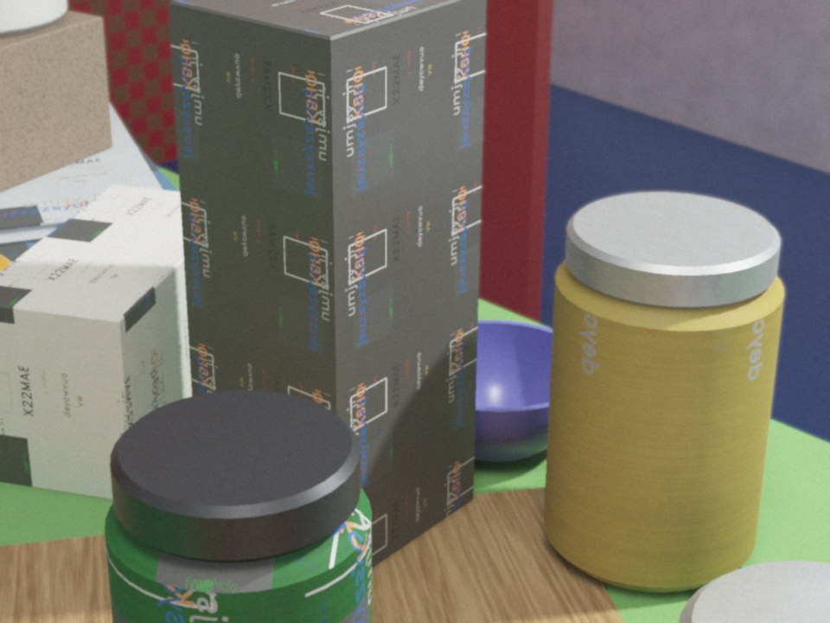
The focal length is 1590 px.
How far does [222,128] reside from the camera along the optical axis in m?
0.514

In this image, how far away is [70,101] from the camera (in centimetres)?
80.6

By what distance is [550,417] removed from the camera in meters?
0.560

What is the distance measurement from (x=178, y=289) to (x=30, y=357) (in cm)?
6.5

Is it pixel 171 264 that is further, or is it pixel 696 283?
pixel 171 264

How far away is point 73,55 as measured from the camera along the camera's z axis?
2.626ft

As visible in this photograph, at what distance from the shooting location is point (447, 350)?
56.6cm

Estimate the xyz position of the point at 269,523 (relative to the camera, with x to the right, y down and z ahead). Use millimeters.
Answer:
(-32, 47, 356)

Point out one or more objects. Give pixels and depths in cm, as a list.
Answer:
- jar [661,388]: 51.5 cm

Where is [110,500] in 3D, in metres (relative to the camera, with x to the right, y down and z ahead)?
(-0.116, 0.072, 0.608)

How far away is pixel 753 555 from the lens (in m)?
0.577

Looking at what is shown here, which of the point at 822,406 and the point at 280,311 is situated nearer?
the point at 280,311

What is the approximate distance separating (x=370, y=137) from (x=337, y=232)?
0.031 meters

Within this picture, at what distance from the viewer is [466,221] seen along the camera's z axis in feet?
1.816

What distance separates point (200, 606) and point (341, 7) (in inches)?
8.60

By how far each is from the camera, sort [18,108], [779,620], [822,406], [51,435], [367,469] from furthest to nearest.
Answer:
[822,406], [18,108], [51,435], [367,469], [779,620]

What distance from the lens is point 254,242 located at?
0.522m

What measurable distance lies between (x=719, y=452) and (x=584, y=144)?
3.071 m
